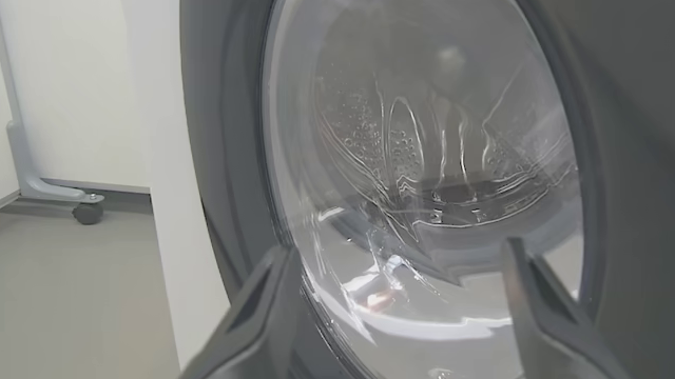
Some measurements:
Estimate the camera's range to the point at column 159, row 37. Give it in metres. Answer in a sentence.
I'd say 0.47 metres.

i need the depth for the point at column 123, row 168
Give it in metres. Tell me briefly.
Estimated at 1.31 metres.

Depth of the point at column 34, row 160 from the viewer (metres)? Tell me briefly.
About 1.35 metres from the camera.

How much farther from the camera is the point at column 47, row 107 than the point at column 55, row 310 (metres)? Tell me briefly.
Around 0.28 metres deeper.

If I'm looking through this camera, how far away is the point at column 134, row 158 (metres)? Tell me briefly.
Roughly 1.29 metres from the viewpoint.

Depth reading at the point at column 119, row 359 (metres)? Tell me briefly.
Looks like 0.87 metres.

How distant is the point at column 134, row 158 from the point at column 55, row 310 (metres)? Tell me briefly.
About 0.42 metres, straight-line.

